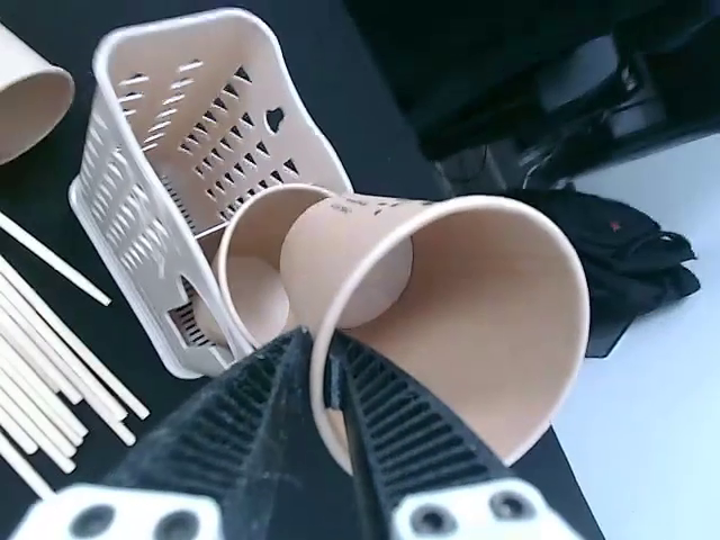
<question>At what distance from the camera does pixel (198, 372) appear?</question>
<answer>Around 12.3 in.</answer>
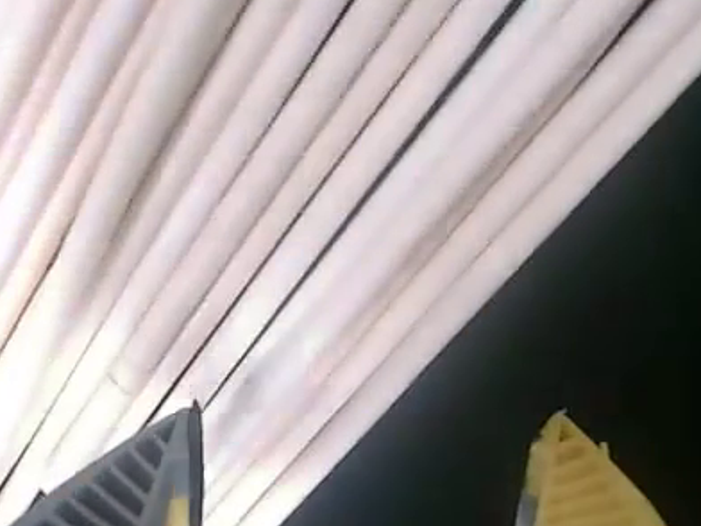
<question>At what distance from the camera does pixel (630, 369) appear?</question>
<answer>Around 5.6 in.</answer>
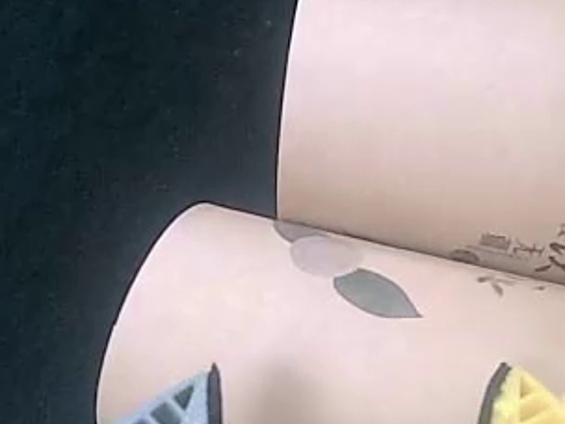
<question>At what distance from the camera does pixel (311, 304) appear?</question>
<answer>Around 5.8 in.</answer>
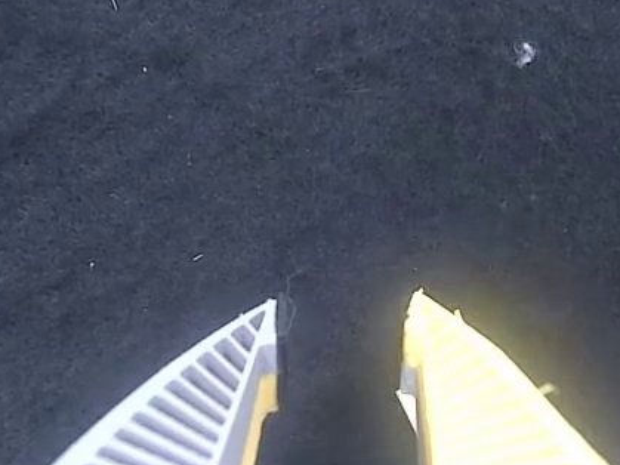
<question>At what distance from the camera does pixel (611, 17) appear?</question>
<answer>Around 9.6 in.</answer>
